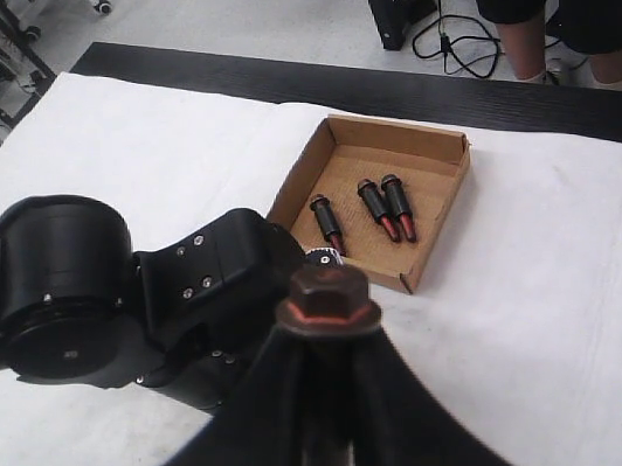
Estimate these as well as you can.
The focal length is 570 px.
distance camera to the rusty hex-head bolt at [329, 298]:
10 cm
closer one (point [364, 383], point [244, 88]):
point [364, 383]
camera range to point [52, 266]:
25 cm
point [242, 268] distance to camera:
28 cm
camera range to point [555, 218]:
49 cm
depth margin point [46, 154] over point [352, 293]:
70 cm
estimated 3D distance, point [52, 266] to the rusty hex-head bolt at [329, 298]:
19 cm
